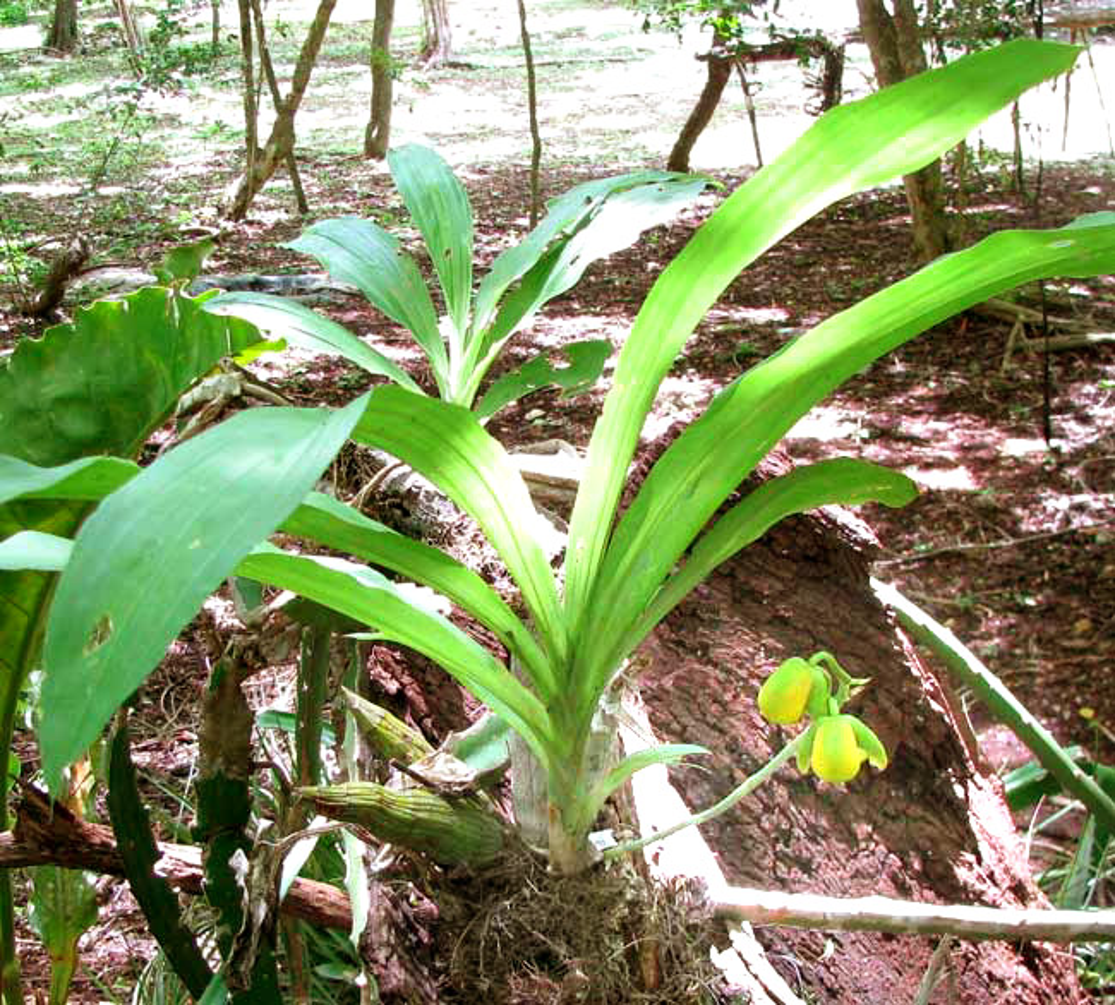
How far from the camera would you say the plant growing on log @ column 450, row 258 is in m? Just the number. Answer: 1.454
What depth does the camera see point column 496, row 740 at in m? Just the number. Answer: 1.178
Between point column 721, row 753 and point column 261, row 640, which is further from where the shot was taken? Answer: point column 721, row 753
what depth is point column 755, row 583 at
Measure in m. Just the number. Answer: 1.436
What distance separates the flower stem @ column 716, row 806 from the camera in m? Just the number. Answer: 1.099
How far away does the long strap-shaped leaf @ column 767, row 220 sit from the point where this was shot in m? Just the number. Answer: 1.099
